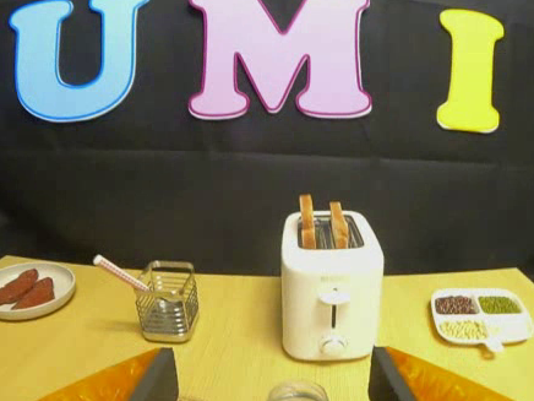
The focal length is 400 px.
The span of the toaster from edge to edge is 11.2 cm.
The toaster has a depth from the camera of 42.7 cm.
